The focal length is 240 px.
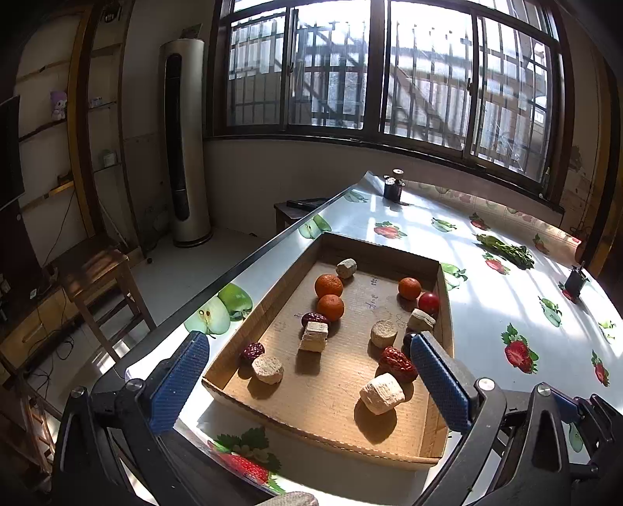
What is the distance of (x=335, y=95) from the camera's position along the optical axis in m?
1.32

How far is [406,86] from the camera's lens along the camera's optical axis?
1.10m

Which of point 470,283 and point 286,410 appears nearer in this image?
point 286,410

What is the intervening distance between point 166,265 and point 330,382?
1803 millimetres

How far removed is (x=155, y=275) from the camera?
4.930ft

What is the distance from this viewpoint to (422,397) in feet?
0.63

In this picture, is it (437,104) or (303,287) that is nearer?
(303,287)

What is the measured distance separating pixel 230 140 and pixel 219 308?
1751mm

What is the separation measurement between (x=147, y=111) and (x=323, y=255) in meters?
1.82

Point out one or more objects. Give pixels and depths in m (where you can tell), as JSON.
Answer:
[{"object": "wooden chair", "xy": [101, 280]}, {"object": "shallow cardboard tray", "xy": [269, 296], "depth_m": 0.269}, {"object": "dark jar", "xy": [393, 187], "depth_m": 0.680}, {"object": "red tomato", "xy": [428, 303], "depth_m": 0.283}]

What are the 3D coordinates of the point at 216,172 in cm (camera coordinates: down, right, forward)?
(-75.3, -79.0, 180.2)

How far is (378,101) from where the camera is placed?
1.22 m

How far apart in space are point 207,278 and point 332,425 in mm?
1527

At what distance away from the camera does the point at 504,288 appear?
345 mm

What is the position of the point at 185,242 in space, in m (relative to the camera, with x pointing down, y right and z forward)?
(-0.165, -1.047, 1.819)

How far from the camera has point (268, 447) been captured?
0.15m

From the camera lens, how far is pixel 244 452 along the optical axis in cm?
14.5

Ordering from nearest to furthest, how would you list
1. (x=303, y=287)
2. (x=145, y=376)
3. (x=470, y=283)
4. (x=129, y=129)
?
(x=145, y=376) < (x=303, y=287) < (x=470, y=283) < (x=129, y=129)
